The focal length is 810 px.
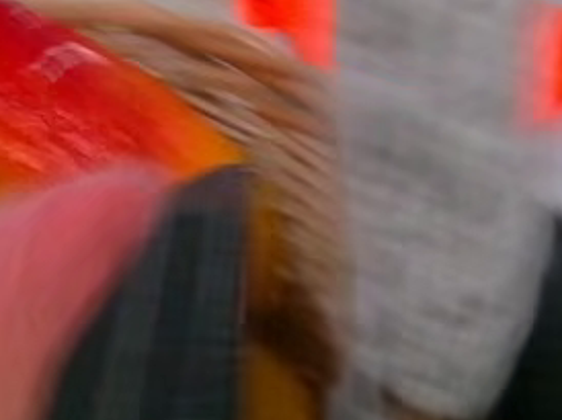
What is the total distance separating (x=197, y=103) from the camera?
0.198 meters

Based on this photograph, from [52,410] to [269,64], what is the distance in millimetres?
140

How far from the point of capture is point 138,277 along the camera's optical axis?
0.069 m

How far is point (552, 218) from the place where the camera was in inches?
2.74

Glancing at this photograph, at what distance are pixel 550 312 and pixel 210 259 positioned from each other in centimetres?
2.8

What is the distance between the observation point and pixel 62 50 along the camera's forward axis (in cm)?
18.0

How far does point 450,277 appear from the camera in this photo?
62 mm

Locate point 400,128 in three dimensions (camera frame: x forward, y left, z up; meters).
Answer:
(0.061, -0.009, 0.006)

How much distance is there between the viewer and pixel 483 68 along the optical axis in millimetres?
61

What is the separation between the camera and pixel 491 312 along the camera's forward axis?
0.063 metres

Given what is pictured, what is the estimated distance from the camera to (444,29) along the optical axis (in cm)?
6.1

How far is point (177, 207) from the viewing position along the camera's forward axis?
7.6 cm

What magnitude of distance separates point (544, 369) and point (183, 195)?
0.036m

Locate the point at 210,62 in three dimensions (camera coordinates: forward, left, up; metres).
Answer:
(0.200, 0.018, 0.037)

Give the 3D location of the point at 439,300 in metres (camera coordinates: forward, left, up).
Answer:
(0.062, -0.012, -0.007)

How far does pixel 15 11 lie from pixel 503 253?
0.152m

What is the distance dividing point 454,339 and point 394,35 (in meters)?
0.024
